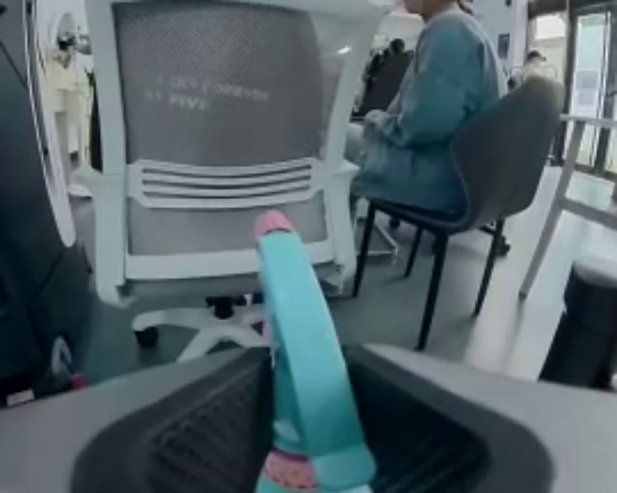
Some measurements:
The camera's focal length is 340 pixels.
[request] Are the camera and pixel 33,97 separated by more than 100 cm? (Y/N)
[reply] N
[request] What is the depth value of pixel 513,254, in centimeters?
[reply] Approximately 165.0 cm
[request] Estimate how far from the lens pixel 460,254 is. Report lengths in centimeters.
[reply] Approximately 166.0 cm
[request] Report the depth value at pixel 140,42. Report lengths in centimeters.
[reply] Approximately 37.1 cm
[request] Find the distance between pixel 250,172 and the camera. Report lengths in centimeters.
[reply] Approximately 55.3 cm
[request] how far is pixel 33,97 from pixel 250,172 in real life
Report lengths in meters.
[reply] Approximately 0.590 m
